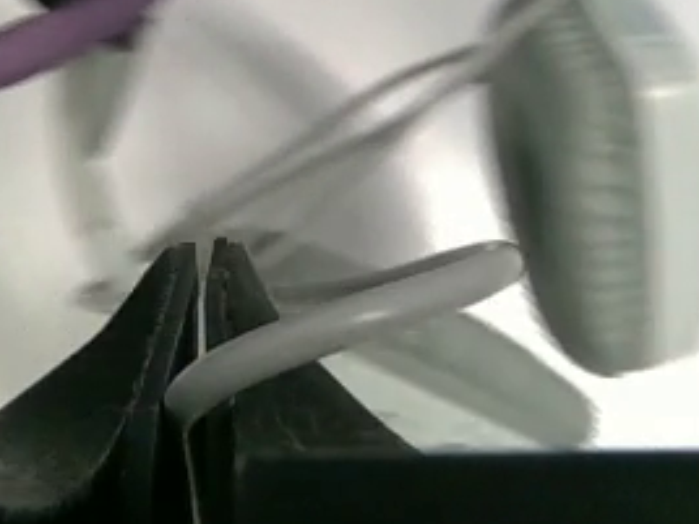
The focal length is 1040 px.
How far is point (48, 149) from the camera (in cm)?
45.4
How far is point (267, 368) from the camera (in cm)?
9.6
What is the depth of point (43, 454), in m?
0.076
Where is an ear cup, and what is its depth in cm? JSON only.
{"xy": [559, 100], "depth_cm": 28.7}
